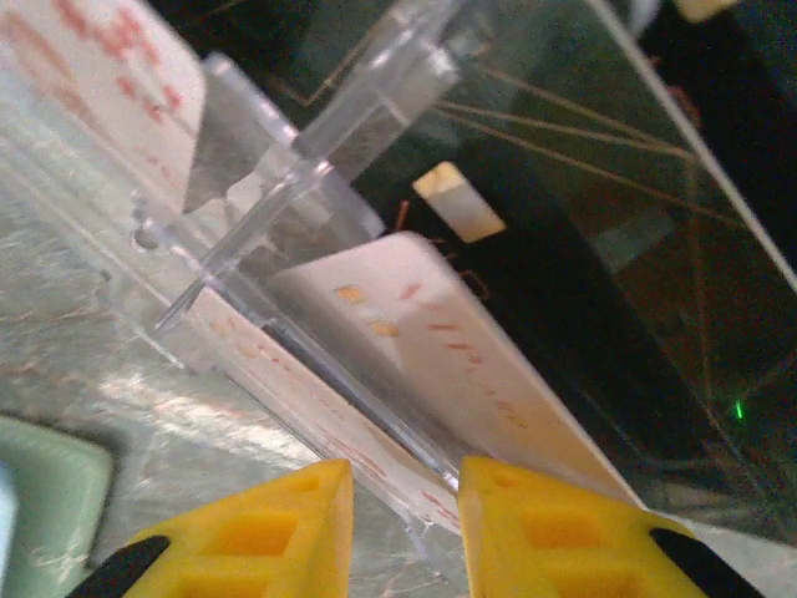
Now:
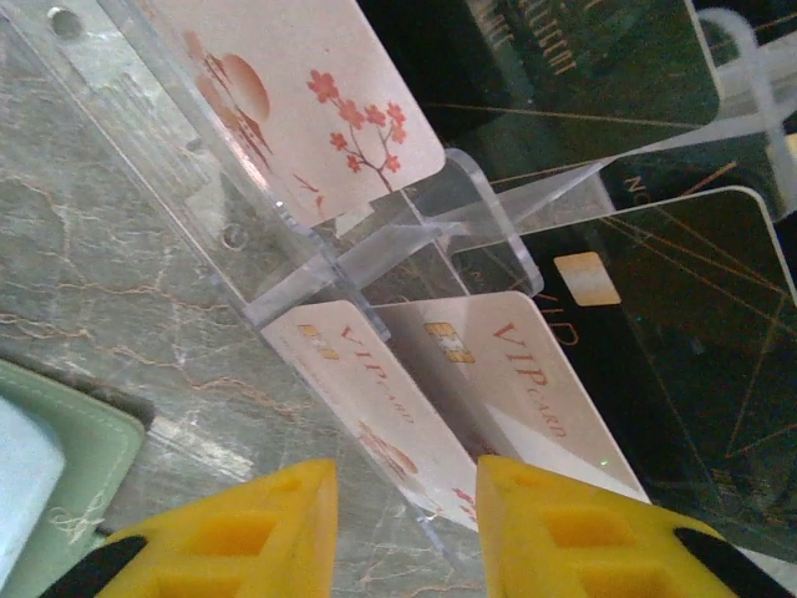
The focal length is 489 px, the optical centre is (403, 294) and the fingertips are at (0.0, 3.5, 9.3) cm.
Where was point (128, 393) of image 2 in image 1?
[91, 421]
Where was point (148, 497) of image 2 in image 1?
[134, 527]
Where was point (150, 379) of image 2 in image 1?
[109, 404]
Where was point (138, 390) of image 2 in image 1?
[100, 417]
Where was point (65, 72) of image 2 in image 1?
out of view
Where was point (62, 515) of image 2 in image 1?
[47, 554]
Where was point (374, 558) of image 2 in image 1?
[392, 570]
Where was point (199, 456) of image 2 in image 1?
[180, 478]
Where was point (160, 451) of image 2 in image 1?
[136, 478]
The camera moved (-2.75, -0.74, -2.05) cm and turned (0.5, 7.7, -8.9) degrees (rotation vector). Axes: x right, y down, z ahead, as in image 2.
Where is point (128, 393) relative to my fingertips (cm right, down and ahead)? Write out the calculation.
Match in image 1: (91, 421)
Lens distortion: small
With the camera's turn undone = (91, 421) rotated by (-0.5, -7.7, 8.9) degrees = (-30, 379)
Disparity in x = -30 − 128 = -158 px
Pixels from centre = -30 − 403 = -433 px
Depth = (focal length × move right − pixels from centre × move ahead) ÷ disparity = (489 × (-2.75) − (-433) × (-2.05)) ÷ (-158) = (-1344.75 − 887.65) ÷ (-158) = -2232.4 ÷ (-158) = 14.1 cm
Right of the camera = (x − centre x) × depth ÷ focal length = (128 − 403) × 14.1 ÷ 489 = -7.9 cm
Down from the camera = (y − centre y) × depth ÷ focal length = (393 − 294) × 14.1 ÷ 489 = 2.9 cm
From the fingertips = (right, down, depth) − fingertips = (-7.9, 2.9, 14.1) − (0.0, 3.5, 9.3) = (-7.9, -0.6, 4.8) cm
Between the fingers? no
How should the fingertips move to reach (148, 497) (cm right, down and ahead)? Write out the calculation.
Match in image 1: (134, 527)
Lens distortion: small
With the camera's turn undone = (134, 527) rotated by (-0.5, -7.7, 8.9) degrees = (2, 501)
Disparity in x = 2 − 148 = -146 px
Pixels from centre = 2 − 403 = -401 px
Depth = (focal length × move right − pixels from centre × move ahead) ÷ disparity = (489 × (-2.75) − (-401) × (-2.05)) ÷ (-146) = (-1344.75 − 822.05) ÷ (-146) = -2166.8 ÷ (-146) = 14.8 cm
Right of the camera = (x − centre x) × depth ÷ focal length = (148 − 403) × 14.8 ÷ 489 = -7.7 cm
Down from the camera = (y − centre y) × depth ÷ focal length = (497 − 294) × 14.8 ÷ 489 = 6.1 cm
From the fingertips = (right, down, depth) − fingertips = (-7.7, 6.1, 14.8) − (0.0, 3.5, 9.3) = (-7.7, 2.6, 5.5) cm
Between the fingers? no
